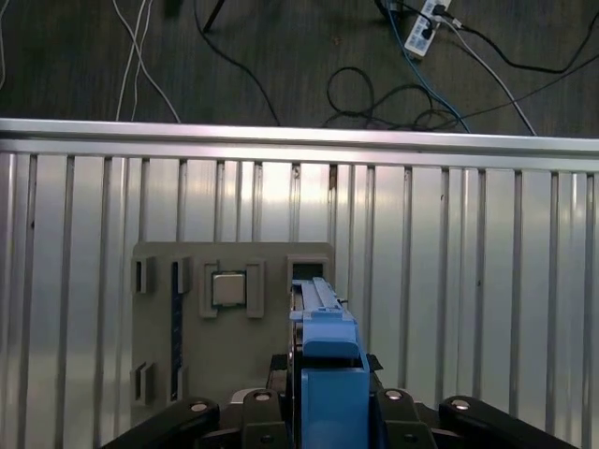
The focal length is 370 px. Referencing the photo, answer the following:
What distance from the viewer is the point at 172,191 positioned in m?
0.395

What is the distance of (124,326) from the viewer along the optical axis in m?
0.390

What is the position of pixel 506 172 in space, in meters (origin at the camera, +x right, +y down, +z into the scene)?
(0.226, -0.061, 0.398)

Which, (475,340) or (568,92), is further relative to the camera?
(568,92)

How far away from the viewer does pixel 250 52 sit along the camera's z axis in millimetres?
1245

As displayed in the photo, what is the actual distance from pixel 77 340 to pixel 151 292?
0.098 m

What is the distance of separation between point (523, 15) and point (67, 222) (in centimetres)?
153.0

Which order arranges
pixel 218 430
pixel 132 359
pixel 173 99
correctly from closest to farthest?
pixel 218 430
pixel 132 359
pixel 173 99

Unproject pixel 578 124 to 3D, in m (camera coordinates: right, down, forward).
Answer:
(0.965, -0.356, 1.259)

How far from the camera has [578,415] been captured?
1.290 ft

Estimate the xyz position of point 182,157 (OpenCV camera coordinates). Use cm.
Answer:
(-12.3, -7.6, 39.7)

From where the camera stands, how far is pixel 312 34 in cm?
124.7

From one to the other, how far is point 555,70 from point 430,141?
123.1 cm

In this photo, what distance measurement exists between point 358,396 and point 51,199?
0.404 m

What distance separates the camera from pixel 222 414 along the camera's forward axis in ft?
0.359

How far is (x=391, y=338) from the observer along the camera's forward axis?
39.3cm

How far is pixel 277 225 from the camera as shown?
15.55 inches

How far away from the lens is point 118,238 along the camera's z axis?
393mm

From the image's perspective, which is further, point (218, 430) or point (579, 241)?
point (579, 241)

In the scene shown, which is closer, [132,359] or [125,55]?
[132,359]

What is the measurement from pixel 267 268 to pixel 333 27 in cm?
113.7

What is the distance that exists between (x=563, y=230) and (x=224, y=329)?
14.89 inches

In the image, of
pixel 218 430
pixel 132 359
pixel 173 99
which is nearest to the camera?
pixel 218 430
